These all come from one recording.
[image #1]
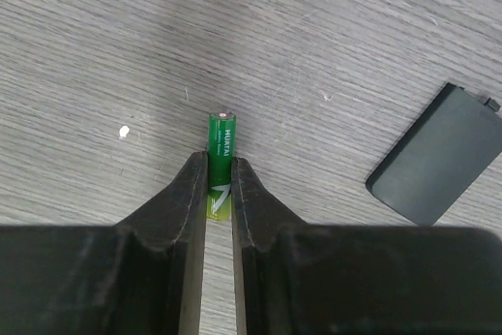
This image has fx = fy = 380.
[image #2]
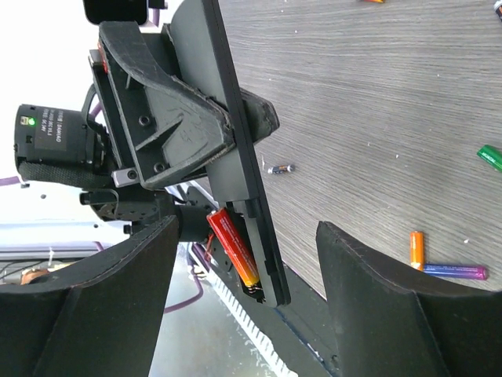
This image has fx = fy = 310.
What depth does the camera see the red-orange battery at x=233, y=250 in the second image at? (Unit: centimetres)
15.5
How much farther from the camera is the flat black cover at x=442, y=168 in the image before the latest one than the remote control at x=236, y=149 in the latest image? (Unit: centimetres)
2.1
